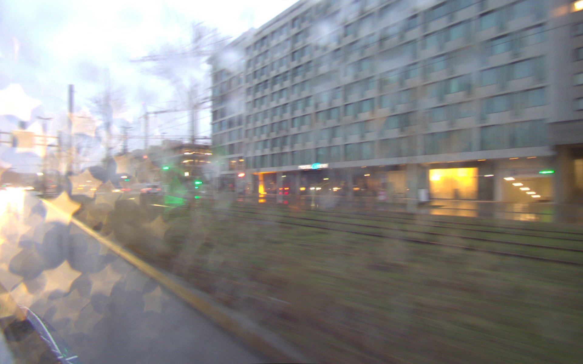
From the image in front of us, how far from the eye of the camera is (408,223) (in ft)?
34.6

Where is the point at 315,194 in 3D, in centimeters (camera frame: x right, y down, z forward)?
(601, 269, 6268)

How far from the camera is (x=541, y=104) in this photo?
27.2 meters

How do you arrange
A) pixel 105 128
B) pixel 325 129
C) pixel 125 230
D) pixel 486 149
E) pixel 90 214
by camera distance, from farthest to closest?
1. pixel 325 129
2. pixel 486 149
3. pixel 105 128
4. pixel 90 214
5. pixel 125 230

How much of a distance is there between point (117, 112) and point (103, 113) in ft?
2.00

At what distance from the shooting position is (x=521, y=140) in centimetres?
2998

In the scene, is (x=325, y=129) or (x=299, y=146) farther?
(x=299, y=146)

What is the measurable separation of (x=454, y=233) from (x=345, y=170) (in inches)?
1441

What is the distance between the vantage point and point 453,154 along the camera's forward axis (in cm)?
3248

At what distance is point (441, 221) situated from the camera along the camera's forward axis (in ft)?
35.9

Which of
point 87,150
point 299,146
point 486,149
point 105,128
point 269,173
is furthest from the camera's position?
point 269,173

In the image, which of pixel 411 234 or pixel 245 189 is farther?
pixel 245 189

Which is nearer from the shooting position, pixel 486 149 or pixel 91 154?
pixel 91 154

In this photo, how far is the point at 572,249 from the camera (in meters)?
6.20

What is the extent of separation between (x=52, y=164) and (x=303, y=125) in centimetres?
3522

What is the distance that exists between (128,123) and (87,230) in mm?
8144

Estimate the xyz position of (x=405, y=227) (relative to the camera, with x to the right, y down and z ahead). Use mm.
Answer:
(3698, 1398, 9419)

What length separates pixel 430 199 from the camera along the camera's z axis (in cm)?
2801

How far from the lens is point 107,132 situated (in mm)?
15288

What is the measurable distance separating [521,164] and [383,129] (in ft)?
48.4

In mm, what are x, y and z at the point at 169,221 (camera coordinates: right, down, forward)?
(-4445, 1499, 11480)

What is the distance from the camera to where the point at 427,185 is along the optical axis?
1436 inches

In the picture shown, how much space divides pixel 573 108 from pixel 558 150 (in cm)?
1335
